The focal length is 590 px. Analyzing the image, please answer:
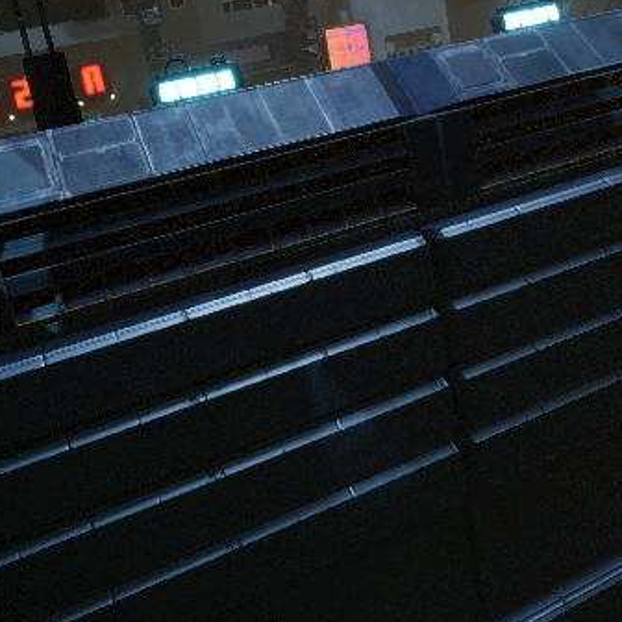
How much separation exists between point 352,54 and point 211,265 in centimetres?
1572

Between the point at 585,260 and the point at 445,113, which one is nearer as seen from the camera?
the point at 445,113

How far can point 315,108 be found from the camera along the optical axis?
23.3 feet

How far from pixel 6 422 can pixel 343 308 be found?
3817 millimetres

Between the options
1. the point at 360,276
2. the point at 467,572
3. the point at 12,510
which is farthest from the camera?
the point at 467,572

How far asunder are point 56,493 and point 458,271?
5257 millimetres

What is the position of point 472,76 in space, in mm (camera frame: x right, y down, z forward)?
(2137, -3175, 7920)

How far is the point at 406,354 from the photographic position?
302 inches

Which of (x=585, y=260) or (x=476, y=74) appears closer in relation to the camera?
(x=476, y=74)

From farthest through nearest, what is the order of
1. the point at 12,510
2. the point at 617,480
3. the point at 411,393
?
the point at 617,480, the point at 411,393, the point at 12,510

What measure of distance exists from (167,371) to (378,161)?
372 cm

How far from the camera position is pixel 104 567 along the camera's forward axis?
6.64 metres

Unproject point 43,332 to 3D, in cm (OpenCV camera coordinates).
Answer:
(-285, 21, 606)

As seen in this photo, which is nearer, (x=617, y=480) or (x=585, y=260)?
(x=585, y=260)

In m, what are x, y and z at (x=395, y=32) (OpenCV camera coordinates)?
(2.93, -9.85, 20.14)

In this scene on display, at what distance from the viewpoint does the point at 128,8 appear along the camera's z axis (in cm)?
1618

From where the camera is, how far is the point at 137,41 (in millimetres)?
16451

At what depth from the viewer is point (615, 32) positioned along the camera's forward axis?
8.93 metres

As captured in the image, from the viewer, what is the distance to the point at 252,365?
7028 millimetres

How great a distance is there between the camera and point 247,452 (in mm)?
7198

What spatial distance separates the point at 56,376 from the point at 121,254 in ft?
4.65

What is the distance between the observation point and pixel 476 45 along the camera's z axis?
8167 mm

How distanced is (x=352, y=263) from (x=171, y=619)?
4.51m
